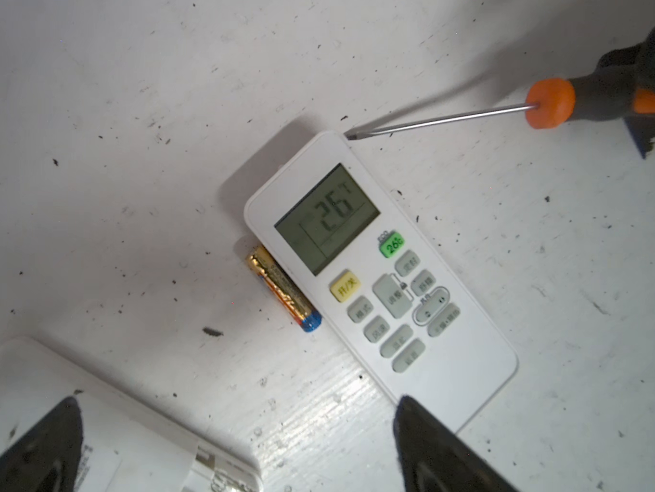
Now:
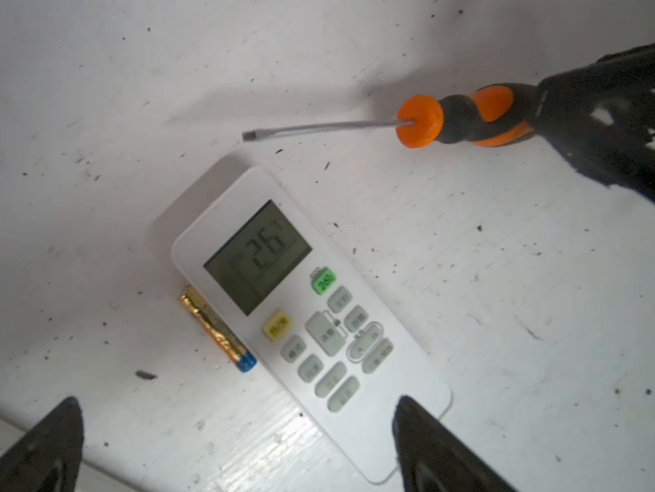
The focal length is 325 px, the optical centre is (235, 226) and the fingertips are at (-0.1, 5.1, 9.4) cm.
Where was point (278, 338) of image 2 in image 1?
[345, 299]
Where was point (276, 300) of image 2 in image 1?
[343, 262]
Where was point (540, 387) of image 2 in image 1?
[605, 362]
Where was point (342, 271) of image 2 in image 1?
[410, 235]
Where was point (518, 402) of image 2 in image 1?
[581, 375]
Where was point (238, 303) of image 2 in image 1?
[307, 264]
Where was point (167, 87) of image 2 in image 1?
[236, 53]
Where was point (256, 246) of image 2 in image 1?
[324, 209]
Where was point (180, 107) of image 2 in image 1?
[247, 73]
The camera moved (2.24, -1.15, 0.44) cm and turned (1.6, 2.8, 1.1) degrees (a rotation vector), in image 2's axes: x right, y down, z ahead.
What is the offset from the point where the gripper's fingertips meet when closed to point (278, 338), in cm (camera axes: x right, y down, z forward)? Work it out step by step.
Match in image 1: (345, 299)
Lens distortion: small
With the camera's turn undone = (345, 299) rotated by (-1.6, -2.8, -1.1) degrees = (330, 305)
Disparity in x = 330 - 278 = 52 px
Pixels from centre = 330 - 235 = 95 px
Depth = (focal length * move right - pixels from centre * move ahead) / disparity = (325 * 2.24 - 95 * 0.44) / 52 = (728 - 41.8) / 52 = 686.2 / 52 = 13.2 cm
Right of the camera ~ 1.7 cm
Down from the camera ~ 4.3 cm
From the fingertips = (right, down, depth) - fingertips = (1.7, 4.3, 13.2) - (-0.1, 5.1, 9.4) = (1.8, -0.8, 3.8) cm
Between the fingers? no
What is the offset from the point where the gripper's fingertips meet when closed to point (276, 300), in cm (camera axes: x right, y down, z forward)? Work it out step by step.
Match in image 1: (343, 262)
Lens distortion: small
With the camera's turn undone = (343, 262) rotated by (-1.6, -2.8, -1.1) degrees = (327, 269)
Disparity in x = 327 - 276 = 51 px
Pixels from centre = 327 - 235 = 92 px
Depth = (focal length * move right - pixels from centre * move ahead) / disparity = (325 * 2.24 - 92 * 0.44) / 51 = (728 - 40.48) / 51 = 687.52 / 51 = 13.5 cm
Right of the camera ~ 1.7 cm
Down from the camera ~ 2.9 cm
From the fingertips = (right, down, depth) - fingertips = (1.7, 2.9, 13.5) - (-0.1, 5.1, 9.4) = (1.8, -2.2, 4.1) cm
Between the fingers? no
